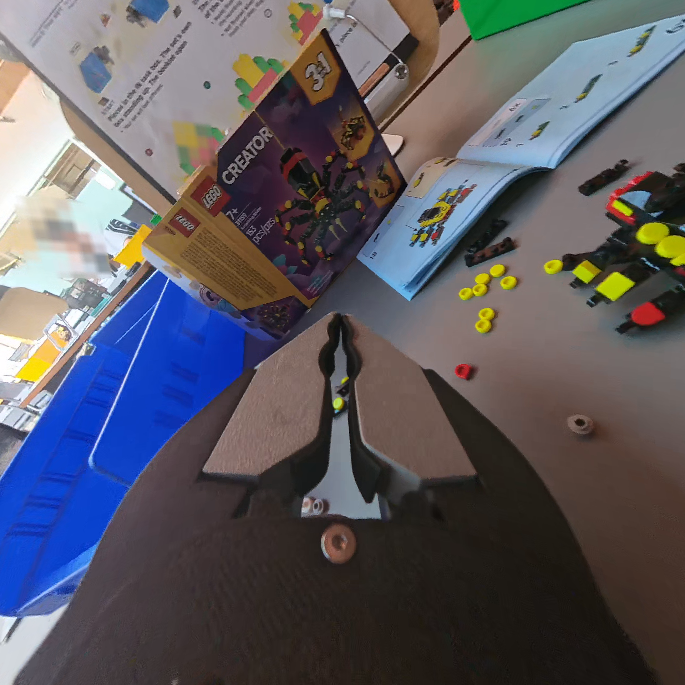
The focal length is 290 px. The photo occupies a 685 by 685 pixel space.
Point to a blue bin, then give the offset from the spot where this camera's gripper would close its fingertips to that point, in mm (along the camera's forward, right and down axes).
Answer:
[122,426], offset (14, -127, 64)

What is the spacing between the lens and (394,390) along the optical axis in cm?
8.7

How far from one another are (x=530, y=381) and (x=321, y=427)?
0.376 ft

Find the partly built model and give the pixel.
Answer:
[637,255]

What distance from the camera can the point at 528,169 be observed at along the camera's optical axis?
0.188 m

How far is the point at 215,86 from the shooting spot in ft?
0.921

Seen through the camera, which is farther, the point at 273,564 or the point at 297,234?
the point at 297,234

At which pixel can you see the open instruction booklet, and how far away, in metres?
(518, 148), 0.217 metres

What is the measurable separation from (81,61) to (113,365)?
1.086ft

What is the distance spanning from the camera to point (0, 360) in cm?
389.4

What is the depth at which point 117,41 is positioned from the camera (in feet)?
0.875

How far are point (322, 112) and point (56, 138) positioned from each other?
20.029 feet

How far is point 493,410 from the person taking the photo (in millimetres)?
141

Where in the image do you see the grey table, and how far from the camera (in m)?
[571, 483], 0.111 m

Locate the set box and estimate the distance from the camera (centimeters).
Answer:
[293, 192], 23.7 centimeters

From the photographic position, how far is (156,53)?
0.889ft

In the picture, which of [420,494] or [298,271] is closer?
[420,494]

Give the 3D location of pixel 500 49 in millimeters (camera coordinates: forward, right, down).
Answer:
(334, 184, -341)

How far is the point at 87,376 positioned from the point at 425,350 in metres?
0.422

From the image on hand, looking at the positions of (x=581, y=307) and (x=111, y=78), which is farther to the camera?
(x=111, y=78)

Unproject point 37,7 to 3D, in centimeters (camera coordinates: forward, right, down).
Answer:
(26.1, -27.7, -30.5)

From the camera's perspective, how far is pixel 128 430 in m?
0.169
